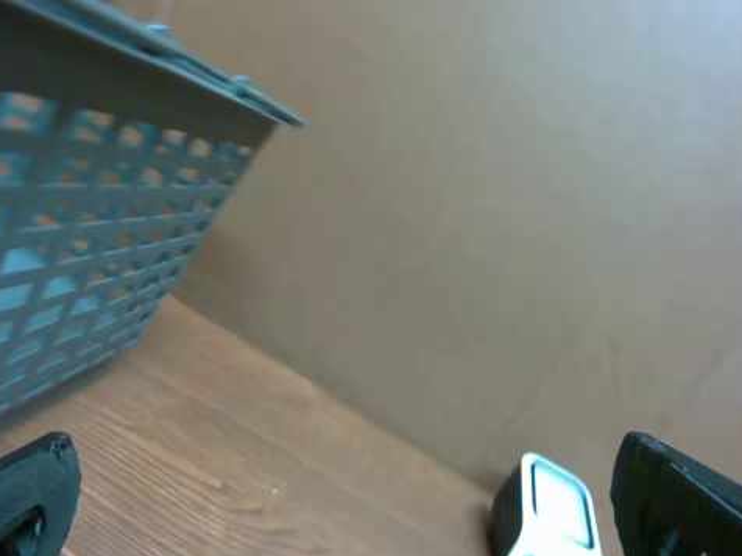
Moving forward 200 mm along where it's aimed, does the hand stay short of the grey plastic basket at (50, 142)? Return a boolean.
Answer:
false
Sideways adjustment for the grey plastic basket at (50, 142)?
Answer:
112 mm to the left
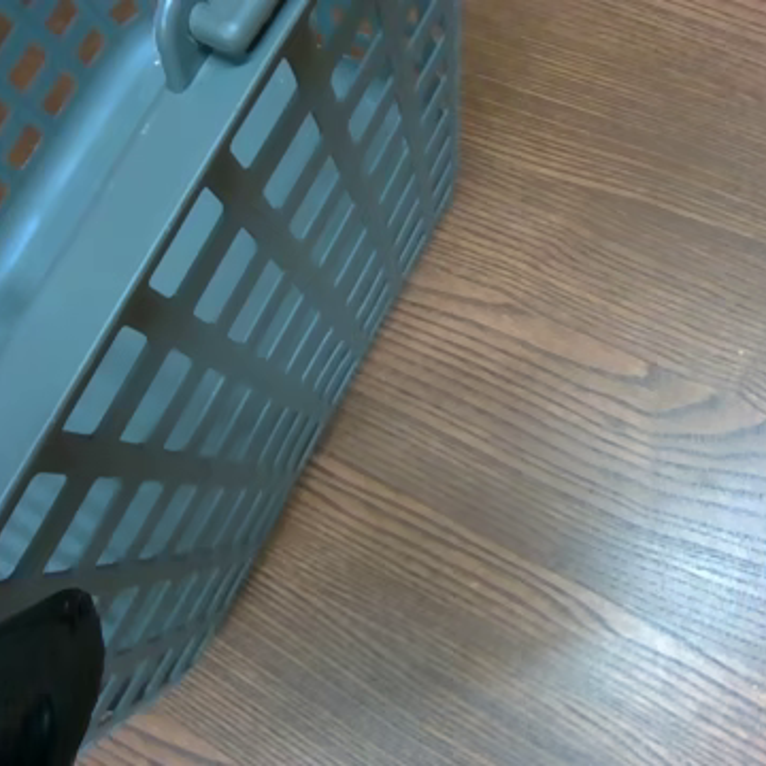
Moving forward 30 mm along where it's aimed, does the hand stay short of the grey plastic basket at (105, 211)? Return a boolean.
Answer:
true
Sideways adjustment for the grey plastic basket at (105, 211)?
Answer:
66 mm to the left
